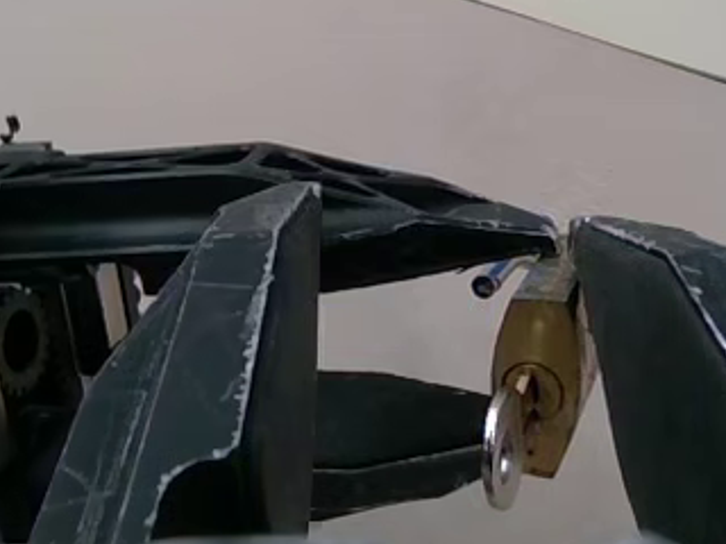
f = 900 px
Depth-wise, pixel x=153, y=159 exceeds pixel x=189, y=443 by 74 millimeters.
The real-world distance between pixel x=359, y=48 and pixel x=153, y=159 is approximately 245 millimeters.
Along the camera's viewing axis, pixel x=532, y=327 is 123 millimeters out.
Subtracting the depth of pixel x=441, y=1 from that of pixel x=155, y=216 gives -242 millimeters.
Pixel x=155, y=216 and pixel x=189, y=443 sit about 74 millimeters from each other.
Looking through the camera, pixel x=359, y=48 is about 369 millimeters away.
